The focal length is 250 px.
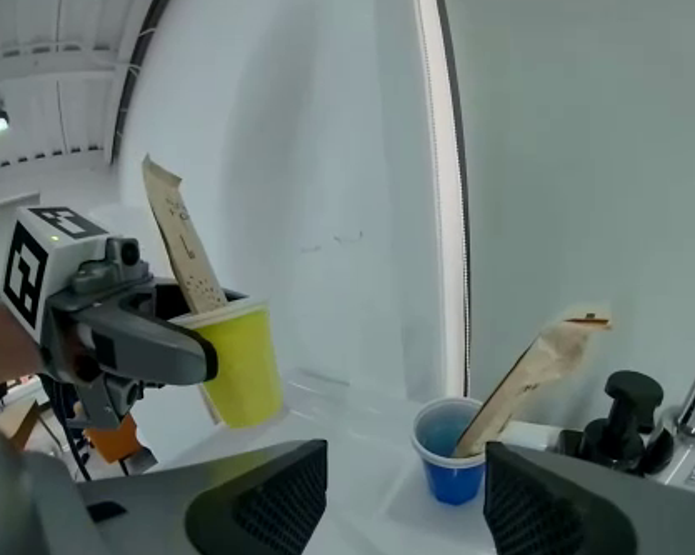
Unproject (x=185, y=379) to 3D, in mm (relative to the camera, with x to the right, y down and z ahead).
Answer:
(-93, 53, 128)

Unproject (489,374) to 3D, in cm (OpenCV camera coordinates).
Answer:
(22.2, 15.2, 33.6)

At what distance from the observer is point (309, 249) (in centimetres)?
34.4

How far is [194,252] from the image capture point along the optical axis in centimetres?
18.4

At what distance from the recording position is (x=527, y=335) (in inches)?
11.40

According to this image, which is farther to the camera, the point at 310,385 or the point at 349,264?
the point at 310,385

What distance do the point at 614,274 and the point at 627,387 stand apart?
211mm

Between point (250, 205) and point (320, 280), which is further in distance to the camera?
point (250, 205)

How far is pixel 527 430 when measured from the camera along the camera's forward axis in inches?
6.85

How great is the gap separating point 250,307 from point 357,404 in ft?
0.75

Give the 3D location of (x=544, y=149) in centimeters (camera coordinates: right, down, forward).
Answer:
(23.7, -17.5, 24.6)

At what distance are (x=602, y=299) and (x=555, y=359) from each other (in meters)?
0.26

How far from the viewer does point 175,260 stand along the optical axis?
17.2 cm

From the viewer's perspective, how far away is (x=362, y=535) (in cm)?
16.0

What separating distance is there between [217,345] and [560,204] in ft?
1.24

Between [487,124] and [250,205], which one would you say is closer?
[487,124]

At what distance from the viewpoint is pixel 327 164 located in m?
0.30

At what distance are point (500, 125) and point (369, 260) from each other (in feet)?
0.85

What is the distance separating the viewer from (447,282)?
0.36 metres

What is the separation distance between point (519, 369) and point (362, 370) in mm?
238

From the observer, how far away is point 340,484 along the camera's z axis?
21.8 cm
